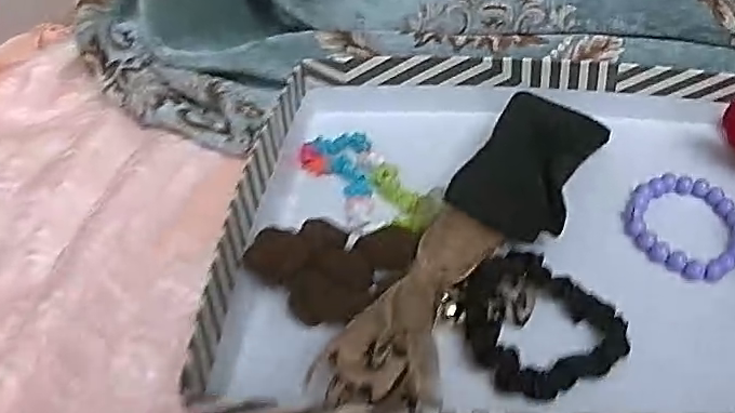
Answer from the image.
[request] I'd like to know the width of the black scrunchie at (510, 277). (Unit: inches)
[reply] 2.5 in.
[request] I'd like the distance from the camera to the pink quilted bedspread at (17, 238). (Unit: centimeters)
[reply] 33.9 cm.
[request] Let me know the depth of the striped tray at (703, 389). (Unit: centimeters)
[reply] 24.0 cm.
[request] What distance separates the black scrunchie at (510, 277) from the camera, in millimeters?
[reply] 267 mm.
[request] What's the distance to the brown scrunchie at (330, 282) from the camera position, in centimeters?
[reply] 27.0 cm.
